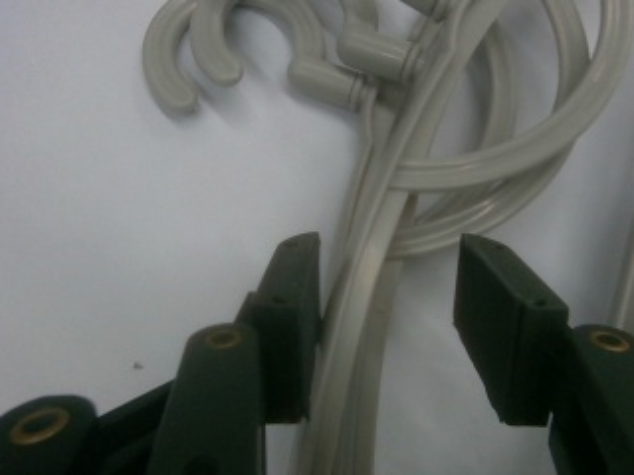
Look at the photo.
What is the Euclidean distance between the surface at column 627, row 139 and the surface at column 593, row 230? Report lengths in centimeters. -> They're about 4.0cm apart.
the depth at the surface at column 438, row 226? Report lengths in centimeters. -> Estimated at 12.1cm.
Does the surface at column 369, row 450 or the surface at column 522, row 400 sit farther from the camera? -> Farther: the surface at column 369, row 450
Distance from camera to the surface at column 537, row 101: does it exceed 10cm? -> yep
